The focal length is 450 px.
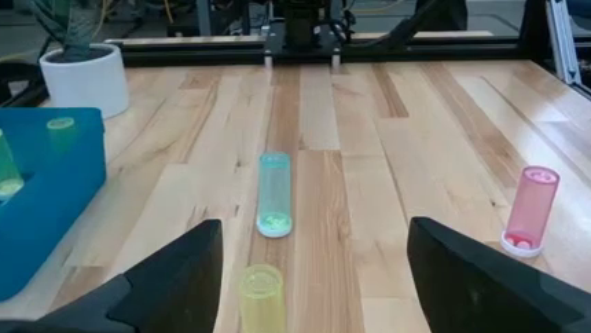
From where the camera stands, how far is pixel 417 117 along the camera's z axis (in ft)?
1.788

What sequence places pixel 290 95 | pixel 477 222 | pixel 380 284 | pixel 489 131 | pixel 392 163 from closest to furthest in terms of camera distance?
pixel 380 284 → pixel 477 222 → pixel 392 163 → pixel 489 131 → pixel 290 95

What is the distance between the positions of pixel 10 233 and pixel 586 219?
427 mm

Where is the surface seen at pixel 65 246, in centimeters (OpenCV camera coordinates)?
(-17.9, 6.3, 33.9)

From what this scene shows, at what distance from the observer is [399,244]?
342 millimetres

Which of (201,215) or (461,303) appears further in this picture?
(201,215)

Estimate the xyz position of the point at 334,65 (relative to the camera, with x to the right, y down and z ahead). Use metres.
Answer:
(0.062, -0.162, 0.713)

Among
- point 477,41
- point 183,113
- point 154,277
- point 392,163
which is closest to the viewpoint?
point 154,277

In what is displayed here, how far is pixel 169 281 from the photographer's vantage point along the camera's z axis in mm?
72

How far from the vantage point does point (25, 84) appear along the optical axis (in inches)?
25.36

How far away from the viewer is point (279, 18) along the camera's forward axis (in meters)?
0.790

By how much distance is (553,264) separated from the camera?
32.2 centimetres

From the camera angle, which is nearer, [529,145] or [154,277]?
[154,277]

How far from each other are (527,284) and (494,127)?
1.613ft

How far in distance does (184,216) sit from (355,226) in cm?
14.2

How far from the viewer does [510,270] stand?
7.5 cm

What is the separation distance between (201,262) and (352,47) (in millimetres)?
688

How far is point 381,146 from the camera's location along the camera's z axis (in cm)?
48.1

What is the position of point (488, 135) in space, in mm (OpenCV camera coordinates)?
(214, -35, 501)

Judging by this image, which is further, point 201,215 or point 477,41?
point 477,41

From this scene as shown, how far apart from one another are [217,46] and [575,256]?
631 millimetres

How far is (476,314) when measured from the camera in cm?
7.7

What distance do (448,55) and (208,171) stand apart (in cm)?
49.1
